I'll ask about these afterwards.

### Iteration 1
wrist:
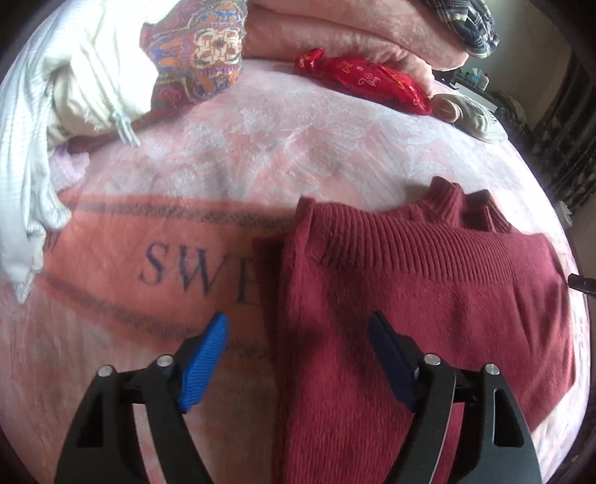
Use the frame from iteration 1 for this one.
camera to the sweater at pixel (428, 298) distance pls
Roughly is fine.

0.14 m

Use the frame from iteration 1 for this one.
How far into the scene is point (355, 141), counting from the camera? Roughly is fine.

0.27 m


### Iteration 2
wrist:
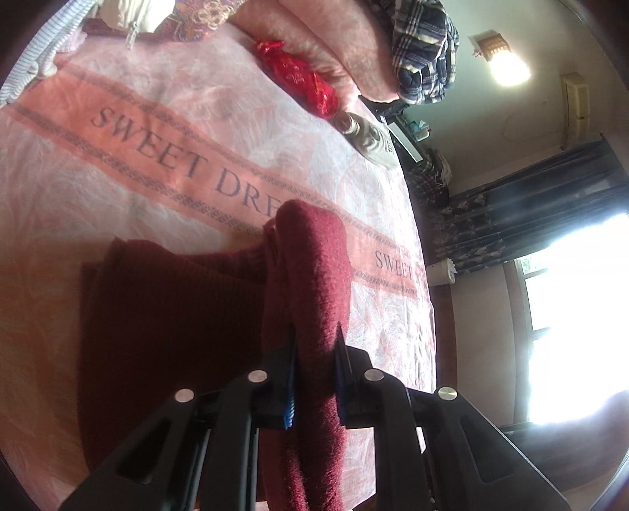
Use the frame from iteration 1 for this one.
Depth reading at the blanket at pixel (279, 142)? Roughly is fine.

0.26 m

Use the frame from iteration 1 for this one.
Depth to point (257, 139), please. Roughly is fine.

0.26 m

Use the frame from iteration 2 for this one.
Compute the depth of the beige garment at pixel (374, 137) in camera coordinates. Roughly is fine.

0.63 m

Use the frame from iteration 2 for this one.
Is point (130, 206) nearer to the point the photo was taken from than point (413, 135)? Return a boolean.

true

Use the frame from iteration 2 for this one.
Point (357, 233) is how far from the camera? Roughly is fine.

0.49 m

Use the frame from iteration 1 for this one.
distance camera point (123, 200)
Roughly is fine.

0.20 m

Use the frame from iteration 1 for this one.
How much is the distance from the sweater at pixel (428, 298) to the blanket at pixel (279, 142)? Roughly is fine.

0.23 m

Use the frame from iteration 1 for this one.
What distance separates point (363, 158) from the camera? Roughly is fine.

0.26 m

